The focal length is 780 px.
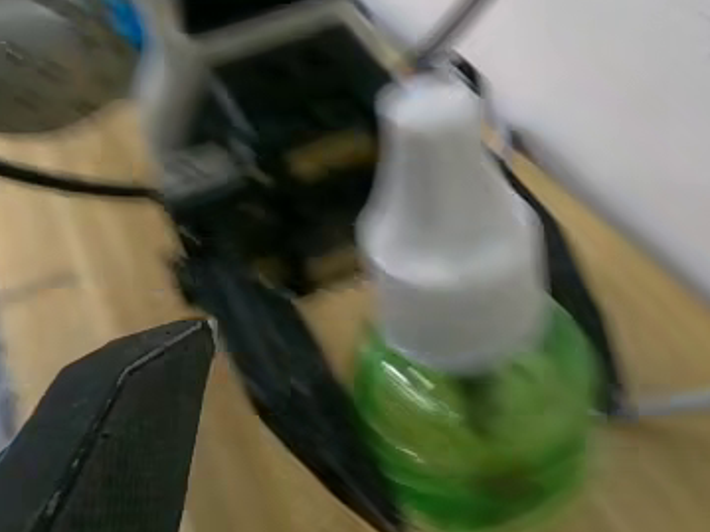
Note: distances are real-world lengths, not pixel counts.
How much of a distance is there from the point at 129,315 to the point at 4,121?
0.603 feet

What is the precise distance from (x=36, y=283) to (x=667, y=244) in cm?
34.5

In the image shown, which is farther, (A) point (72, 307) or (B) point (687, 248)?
(A) point (72, 307)

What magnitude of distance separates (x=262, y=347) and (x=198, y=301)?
0.086ft

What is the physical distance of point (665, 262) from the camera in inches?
14.48

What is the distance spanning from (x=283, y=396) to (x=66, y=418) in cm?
7.0

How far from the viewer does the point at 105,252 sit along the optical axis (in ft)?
1.501

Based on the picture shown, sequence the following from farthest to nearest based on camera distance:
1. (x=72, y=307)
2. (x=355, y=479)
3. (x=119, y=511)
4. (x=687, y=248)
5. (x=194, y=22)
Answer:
1. (x=72, y=307)
2. (x=687, y=248)
3. (x=194, y=22)
4. (x=355, y=479)
5. (x=119, y=511)

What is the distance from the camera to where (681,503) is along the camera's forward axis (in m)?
0.285

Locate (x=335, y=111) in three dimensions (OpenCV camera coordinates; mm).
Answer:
(-4, -34, 172)

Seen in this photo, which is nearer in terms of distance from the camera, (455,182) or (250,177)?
(455,182)

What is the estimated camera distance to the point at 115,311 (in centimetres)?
42.5

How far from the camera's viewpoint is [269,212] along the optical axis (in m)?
0.170

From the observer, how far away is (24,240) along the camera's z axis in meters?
0.482

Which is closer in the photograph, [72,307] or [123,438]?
[123,438]

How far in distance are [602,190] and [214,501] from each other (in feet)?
0.813

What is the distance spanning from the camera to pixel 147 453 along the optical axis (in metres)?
0.081

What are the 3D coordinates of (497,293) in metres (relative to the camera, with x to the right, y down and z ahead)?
(0.022, 0.004, 0.119)

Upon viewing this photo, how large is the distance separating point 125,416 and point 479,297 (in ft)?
0.196

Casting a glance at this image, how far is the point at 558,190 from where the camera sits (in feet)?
1.380

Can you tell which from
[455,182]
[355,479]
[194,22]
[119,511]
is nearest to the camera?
[119,511]

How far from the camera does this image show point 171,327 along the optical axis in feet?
0.325

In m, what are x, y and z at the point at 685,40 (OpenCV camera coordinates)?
(0.132, -0.090, 0.298)
